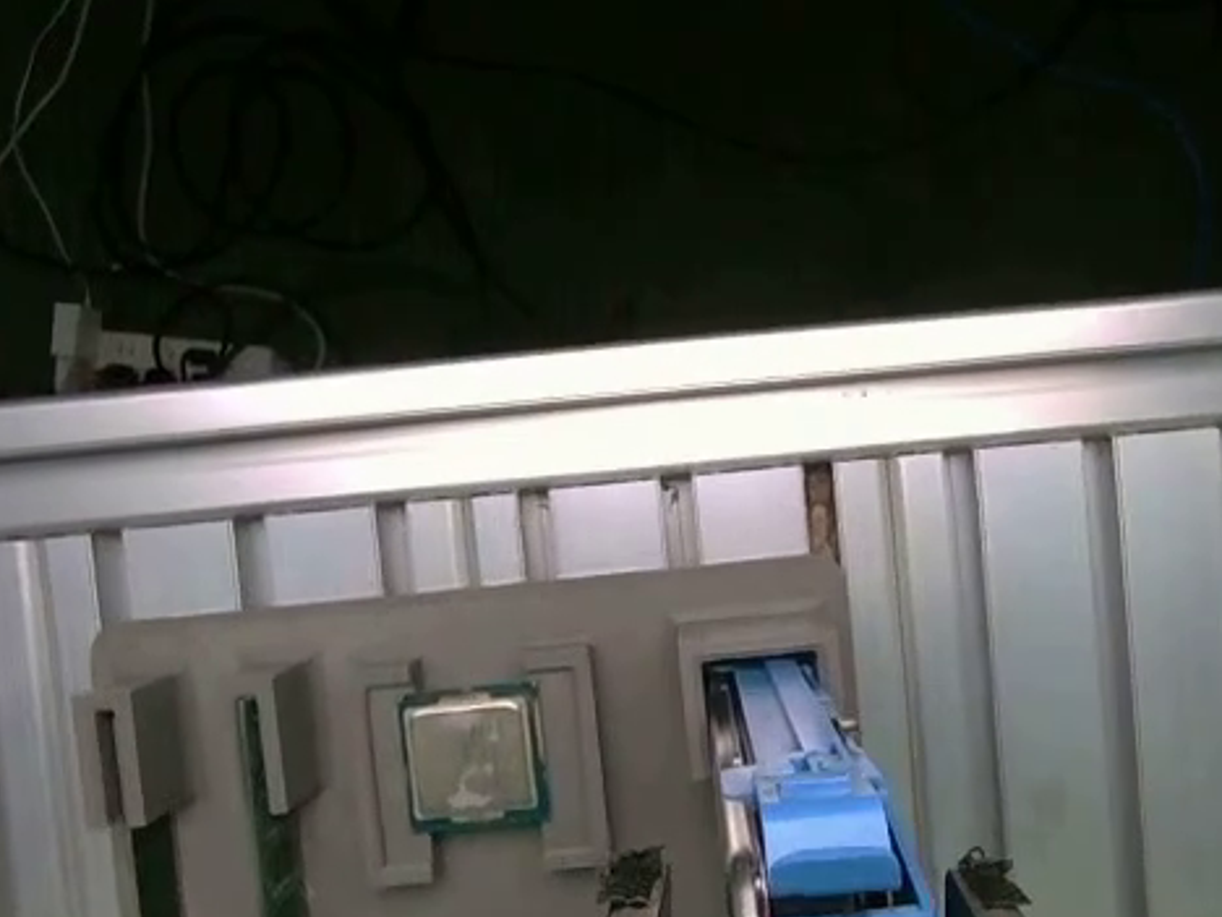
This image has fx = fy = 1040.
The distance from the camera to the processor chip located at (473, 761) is 10.5 inches.
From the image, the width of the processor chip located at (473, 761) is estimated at 1.4 inches.
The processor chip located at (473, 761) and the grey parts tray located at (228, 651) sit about 2.9 inches from each other.
